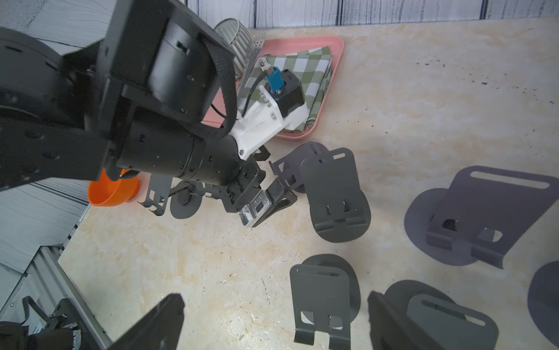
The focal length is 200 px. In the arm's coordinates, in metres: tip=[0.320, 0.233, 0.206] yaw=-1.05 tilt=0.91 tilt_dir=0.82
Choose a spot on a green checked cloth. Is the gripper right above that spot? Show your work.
Green checked cloth: at (309, 63)
Spot straight below the gripper: (317, 285)
Offset right in the image ≈ 0.000 m
Offset up in the image ≈ 0.358 m
Image right, in the arm's axes = (cos(yaw), sin(yaw)) = (cos(-1.05), sin(-1.05)) = (0.498, -0.867)
Image up, in the arm's axes = (-sin(yaw), cos(yaw)) = (0.867, 0.498)
Move = offset right × image right + offset up × image up = 0.000 × (0.498, -0.867) + 0.358 × (0.867, 0.498) = (0.310, 0.178) m
Goal = tip + move = (0.320, 0.233) + (0.310, 0.178) = (0.630, 0.411) m
Distance to move = √(0.310² + 0.178²) = 0.357 m
Lined up (within 0.02 m)? 0.357 ≥ 0.02, so no
